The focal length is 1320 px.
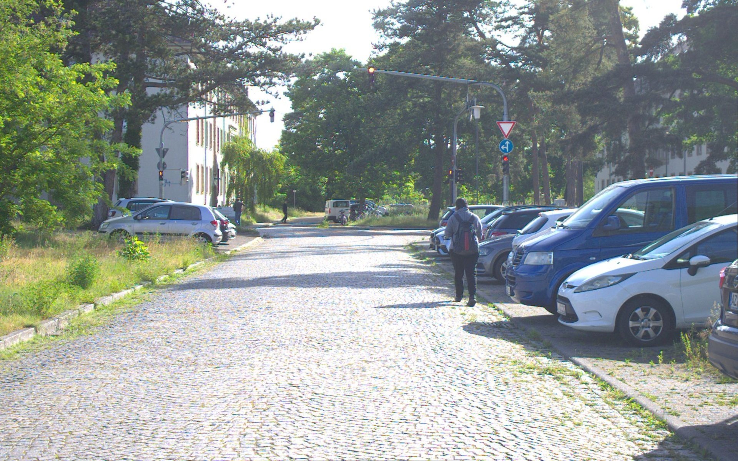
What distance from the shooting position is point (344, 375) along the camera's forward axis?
1172cm

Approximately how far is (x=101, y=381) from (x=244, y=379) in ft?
4.02

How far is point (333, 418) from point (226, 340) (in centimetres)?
549

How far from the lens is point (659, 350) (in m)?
14.6

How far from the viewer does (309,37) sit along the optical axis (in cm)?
6264

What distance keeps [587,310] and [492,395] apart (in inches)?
175

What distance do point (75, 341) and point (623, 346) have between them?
248 inches

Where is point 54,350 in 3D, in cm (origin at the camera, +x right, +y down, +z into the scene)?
(-341, 135, 1441)

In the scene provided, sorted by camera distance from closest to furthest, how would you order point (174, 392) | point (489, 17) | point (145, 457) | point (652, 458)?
point (145, 457) → point (652, 458) → point (174, 392) → point (489, 17)

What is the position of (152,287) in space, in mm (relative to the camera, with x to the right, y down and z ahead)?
(-3859, 1104, 23767)

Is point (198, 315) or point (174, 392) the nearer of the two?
point (174, 392)

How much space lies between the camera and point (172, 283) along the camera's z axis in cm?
2529

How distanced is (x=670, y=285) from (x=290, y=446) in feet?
25.2

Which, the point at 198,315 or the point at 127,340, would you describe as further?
the point at 198,315

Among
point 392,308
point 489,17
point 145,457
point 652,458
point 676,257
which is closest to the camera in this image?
point 145,457

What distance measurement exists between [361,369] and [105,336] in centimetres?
458

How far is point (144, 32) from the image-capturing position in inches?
2404

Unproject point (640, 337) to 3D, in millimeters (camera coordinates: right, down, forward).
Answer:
(3052, 1232, 14685)

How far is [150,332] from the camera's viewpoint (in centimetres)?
1589

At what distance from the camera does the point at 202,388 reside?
10747 mm

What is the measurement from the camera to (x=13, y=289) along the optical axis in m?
17.8

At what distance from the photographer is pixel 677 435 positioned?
31.1 feet
